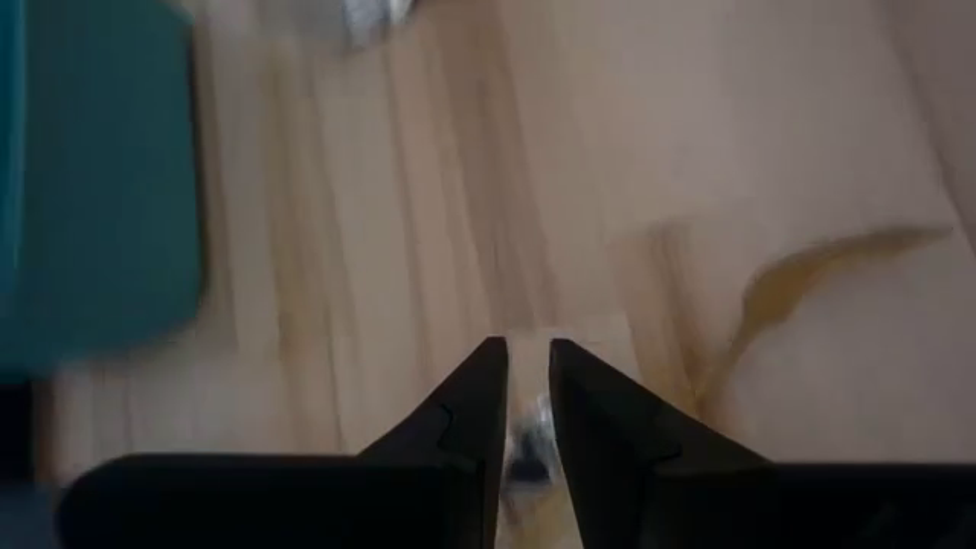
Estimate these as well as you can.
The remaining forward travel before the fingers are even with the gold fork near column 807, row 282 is 39 mm.
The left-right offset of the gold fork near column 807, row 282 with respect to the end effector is 83 mm to the right.
